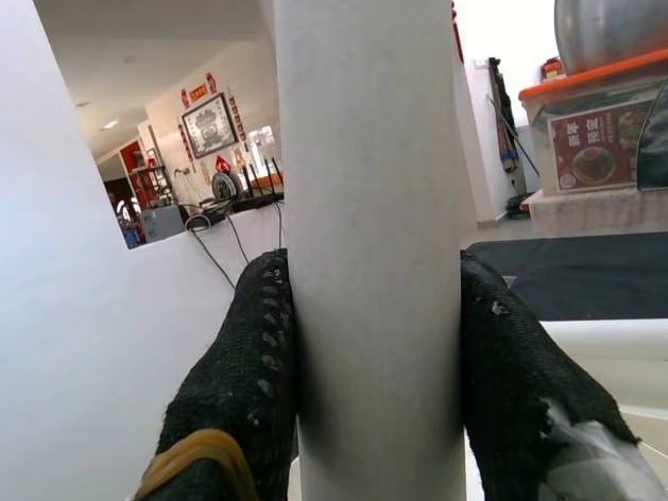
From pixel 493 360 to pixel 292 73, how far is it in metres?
0.06

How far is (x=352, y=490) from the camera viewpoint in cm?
7.5

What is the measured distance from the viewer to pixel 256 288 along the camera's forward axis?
0.244ft

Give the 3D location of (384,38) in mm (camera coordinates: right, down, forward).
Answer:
(8, -33, 66)

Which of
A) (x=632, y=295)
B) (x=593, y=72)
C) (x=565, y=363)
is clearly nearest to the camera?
(x=565, y=363)

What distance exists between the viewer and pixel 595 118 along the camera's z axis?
0.90 m

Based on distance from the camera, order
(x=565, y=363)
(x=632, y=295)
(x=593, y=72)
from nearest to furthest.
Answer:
(x=565, y=363) → (x=632, y=295) → (x=593, y=72)

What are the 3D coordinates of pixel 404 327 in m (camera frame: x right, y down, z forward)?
(0.011, 0.012, 0.070)

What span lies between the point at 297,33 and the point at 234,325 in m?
0.05

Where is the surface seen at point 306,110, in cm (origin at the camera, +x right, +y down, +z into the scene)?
(-0.4, -2.3, 7.0)

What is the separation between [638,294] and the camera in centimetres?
47.9

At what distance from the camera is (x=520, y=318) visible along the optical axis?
0.224ft

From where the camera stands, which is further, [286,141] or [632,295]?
[632,295]

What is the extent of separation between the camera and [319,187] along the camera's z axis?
7.0cm

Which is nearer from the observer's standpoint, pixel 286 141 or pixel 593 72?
pixel 286 141

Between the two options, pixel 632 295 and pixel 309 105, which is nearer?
pixel 309 105

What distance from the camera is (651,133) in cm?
84.6

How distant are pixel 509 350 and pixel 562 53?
1.10 metres

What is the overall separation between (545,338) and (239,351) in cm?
4.5

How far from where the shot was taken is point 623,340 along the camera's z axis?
0.34m

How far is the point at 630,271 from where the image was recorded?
21.26 inches
